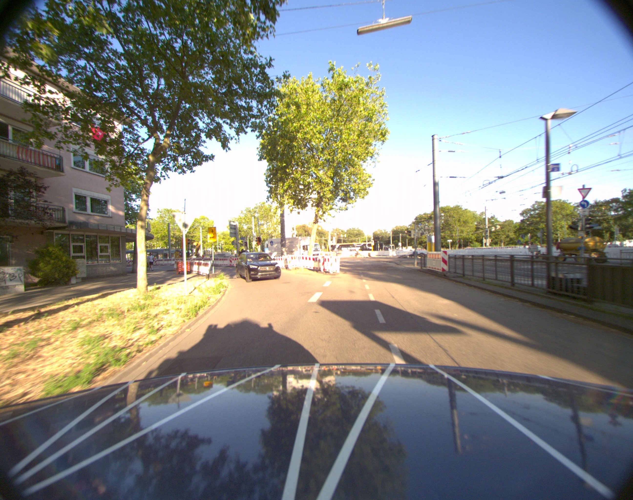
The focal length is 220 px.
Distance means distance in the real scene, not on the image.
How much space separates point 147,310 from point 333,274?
952 centimetres

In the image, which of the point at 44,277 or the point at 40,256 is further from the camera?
the point at 40,256

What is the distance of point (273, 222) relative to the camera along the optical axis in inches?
2946

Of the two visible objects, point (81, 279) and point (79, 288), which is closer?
point (79, 288)

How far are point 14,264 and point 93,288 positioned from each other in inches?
171

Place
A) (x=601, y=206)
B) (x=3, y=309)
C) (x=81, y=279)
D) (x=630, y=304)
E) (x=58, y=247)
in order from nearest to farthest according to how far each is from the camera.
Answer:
(x=630, y=304) → (x=3, y=309) → (x=58, y=247) → (x=81, y=279) → (x=601, y=206)

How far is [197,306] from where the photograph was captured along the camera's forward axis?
6105 millimetres

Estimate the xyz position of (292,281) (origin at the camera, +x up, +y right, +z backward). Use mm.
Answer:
(-1609, -1382, -12174)

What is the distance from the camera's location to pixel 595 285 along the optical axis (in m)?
4.39

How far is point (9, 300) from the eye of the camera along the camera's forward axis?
8.32m

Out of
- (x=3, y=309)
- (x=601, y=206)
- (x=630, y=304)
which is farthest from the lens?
(x=601, y=206)

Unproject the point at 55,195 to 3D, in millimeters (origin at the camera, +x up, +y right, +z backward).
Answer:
(3333, -15260, -12929)

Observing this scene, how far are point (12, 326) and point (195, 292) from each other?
13.4 feet

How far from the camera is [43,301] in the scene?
815cm

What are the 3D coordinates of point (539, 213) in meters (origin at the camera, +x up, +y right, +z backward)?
(10.97, 61.74, -61.84)

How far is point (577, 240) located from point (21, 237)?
114 ft

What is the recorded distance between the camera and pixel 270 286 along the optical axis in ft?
36.0

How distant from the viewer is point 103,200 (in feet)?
50.7

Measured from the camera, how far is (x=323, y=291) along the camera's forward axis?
8900 mm

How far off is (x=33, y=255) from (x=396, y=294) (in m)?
18.6

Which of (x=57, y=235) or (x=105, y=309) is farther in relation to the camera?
(x=57, y=235)

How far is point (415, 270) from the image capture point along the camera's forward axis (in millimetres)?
14790

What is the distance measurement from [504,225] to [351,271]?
219ft
